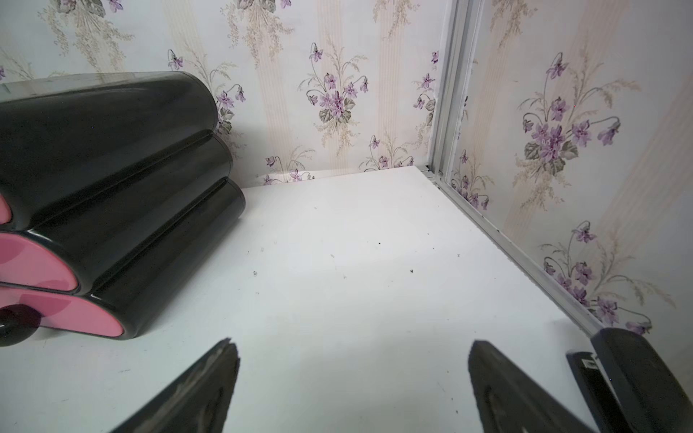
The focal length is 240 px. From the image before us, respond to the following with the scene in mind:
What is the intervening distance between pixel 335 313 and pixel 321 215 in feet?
0.53

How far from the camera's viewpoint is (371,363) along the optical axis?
0.20 metres

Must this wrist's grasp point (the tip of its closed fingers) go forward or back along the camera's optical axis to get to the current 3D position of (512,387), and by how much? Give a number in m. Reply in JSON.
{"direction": "back", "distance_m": 0.023}

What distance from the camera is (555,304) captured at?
0.24 metres

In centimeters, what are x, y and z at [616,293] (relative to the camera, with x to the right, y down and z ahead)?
(28.6, 7.9, 25.9)

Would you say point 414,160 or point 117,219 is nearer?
point 117,219

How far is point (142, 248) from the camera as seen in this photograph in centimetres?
22.0

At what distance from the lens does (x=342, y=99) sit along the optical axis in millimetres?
451

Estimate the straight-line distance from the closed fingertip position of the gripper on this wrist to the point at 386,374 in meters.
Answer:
0.12

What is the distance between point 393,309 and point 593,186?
0.26 meters

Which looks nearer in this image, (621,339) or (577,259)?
(621,339)

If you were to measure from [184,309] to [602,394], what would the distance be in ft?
1.16

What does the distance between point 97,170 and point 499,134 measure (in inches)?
18.90

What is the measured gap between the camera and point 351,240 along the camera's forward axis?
12.71 inches

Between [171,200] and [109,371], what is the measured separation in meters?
0.14

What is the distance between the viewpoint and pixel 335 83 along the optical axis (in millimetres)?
435

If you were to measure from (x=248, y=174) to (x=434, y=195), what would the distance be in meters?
0.35

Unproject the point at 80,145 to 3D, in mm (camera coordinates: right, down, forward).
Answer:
(-185, -45, 168)

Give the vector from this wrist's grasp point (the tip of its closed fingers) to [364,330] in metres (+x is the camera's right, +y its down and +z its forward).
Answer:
(0.014, 0.048, 0.127)

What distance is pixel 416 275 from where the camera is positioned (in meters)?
0.27

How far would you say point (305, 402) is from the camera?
0.590 feet

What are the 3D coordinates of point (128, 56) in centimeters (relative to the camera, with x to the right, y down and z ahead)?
(-33.1, -22.1, 36.4)

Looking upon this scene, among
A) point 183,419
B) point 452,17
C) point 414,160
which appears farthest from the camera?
point 414,160

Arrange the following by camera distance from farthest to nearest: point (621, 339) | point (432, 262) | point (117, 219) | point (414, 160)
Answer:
1. point (414, 160)
2. point (432, 262)
3. point (117, 219)
4. point (621, 339)

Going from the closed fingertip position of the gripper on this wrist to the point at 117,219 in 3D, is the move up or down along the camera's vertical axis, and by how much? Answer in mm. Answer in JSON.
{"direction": "up", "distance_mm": 47}

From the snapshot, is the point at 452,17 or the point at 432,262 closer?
the point at 432,262

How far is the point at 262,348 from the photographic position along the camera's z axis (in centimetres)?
21.3
